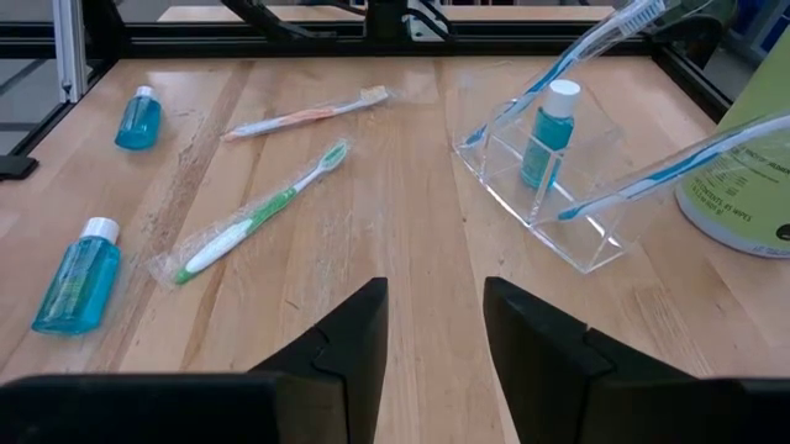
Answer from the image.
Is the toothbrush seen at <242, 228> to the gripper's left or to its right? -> Left.
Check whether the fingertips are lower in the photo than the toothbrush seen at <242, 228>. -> Yes.
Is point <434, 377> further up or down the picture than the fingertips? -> Down.
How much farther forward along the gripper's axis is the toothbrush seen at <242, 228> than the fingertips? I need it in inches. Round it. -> 8 inches.
